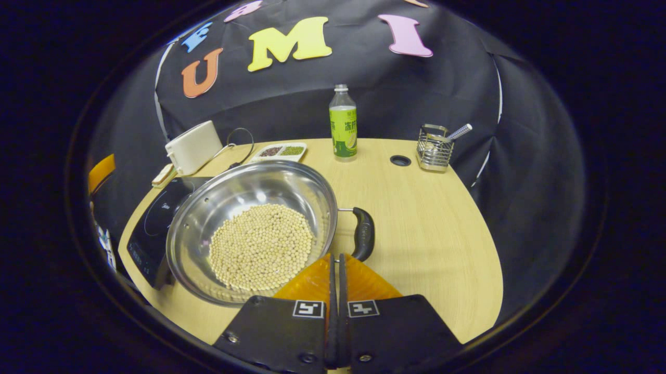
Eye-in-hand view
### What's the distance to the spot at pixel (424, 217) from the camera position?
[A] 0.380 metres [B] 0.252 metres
B

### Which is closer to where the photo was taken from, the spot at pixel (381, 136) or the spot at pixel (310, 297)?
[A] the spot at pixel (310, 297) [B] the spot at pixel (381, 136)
A

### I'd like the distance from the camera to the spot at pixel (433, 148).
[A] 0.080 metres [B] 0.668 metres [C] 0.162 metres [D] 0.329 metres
D

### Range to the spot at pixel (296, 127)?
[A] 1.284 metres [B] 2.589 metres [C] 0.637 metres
C

